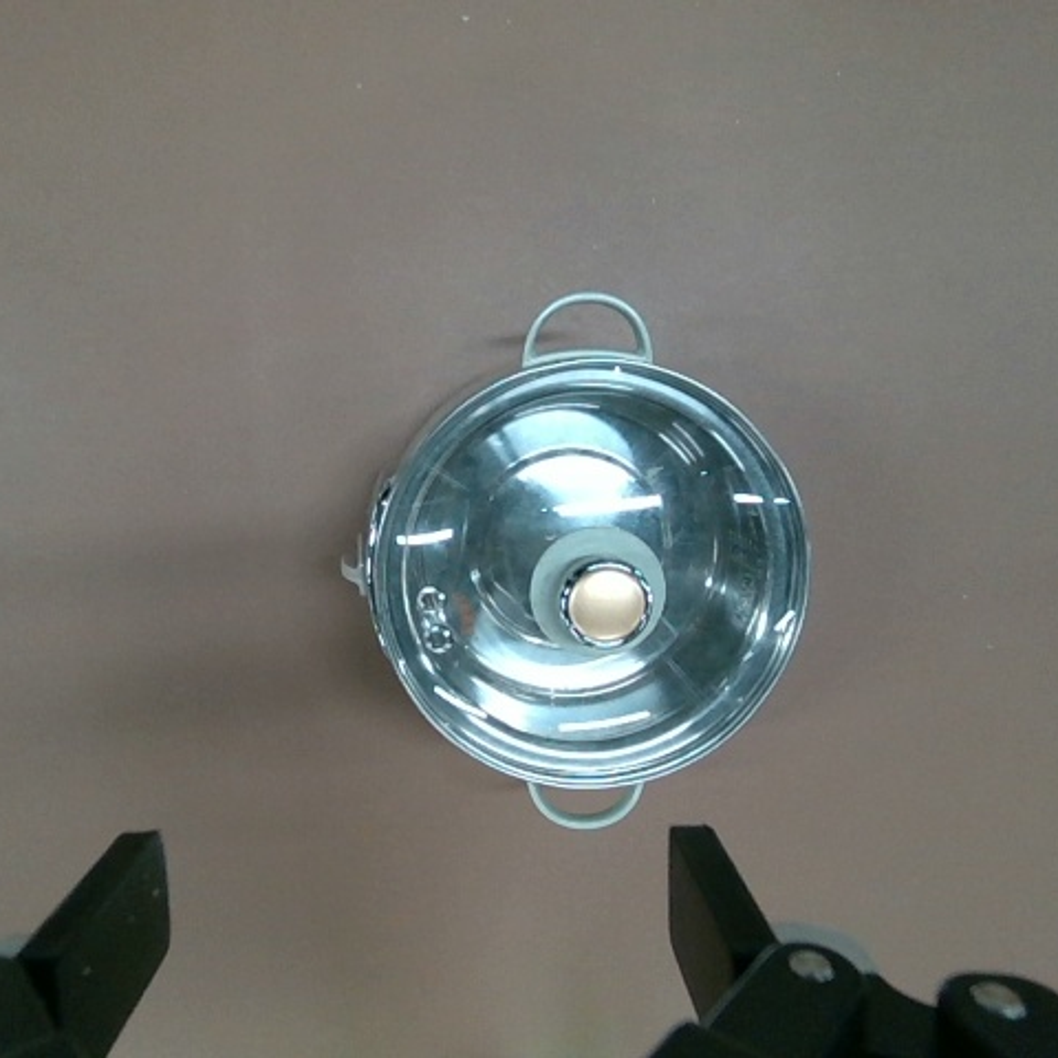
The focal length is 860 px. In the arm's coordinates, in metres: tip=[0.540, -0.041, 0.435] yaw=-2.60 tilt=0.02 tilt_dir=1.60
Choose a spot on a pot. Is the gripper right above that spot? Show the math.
Pot: at (594, 591)
Where the gripper would land: (457, 547)
Error right in the image ≈ 0.070 m
Error up in the image ≈ -0.006 m
Image right, in the arm's axes = (cos(yaw), sin(yaw)) = (cos(-2.60), sin(-2.60)) = (-0.857, -0.516)
Image up, in the arm's axes = (-sin(yaw), cos(yaw)) = (0.516, -0.857)
Move = error right × image right + error up × image up = 0.070 × (-0.857, -0.516) + (-0.006) × (0.516, -0.857) = (-0.063, -0.031) m
Target = tip + move = (0.540, -0.041) + (-0.063, -0.031) = (0.477, -0.072) m
Distance to move = √((-0.063)² + (-0.031)²) = 0.070 m
Lined up (within 0.02 m)? 0.070 ≥ 0.02, so no
